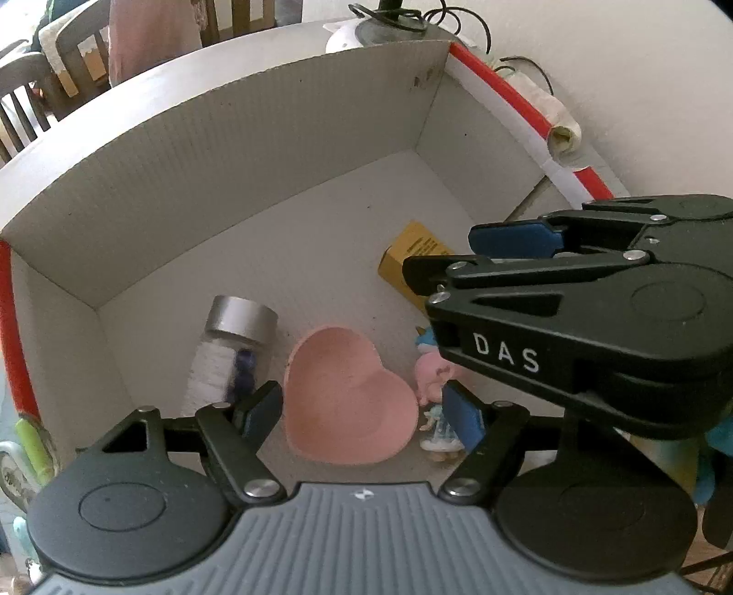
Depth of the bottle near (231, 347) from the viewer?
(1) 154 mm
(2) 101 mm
(1) 154 mm
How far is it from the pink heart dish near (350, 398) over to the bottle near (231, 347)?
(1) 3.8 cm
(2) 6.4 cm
(2) 6.4 cm
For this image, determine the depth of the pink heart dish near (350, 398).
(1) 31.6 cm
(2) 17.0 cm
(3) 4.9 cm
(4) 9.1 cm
(2) 17.0 cm
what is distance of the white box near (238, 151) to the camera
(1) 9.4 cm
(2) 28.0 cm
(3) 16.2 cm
(3) 16.2 cm
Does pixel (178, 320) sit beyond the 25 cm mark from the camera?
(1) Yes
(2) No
(2) No
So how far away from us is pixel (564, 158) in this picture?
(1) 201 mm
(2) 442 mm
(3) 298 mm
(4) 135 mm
(3) 298 mm
